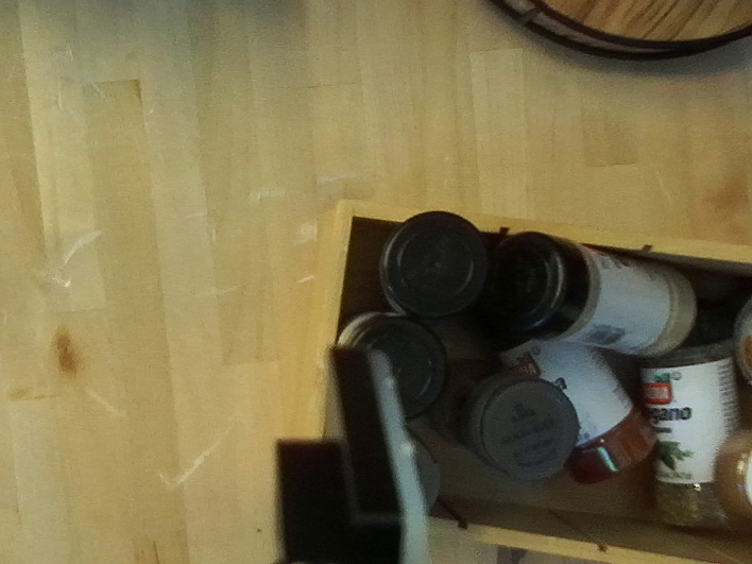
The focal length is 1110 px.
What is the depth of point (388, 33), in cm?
56.9
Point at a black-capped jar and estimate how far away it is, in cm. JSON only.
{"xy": [583, 295], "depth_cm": 47.0}
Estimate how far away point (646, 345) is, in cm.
51.7
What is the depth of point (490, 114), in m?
0.575
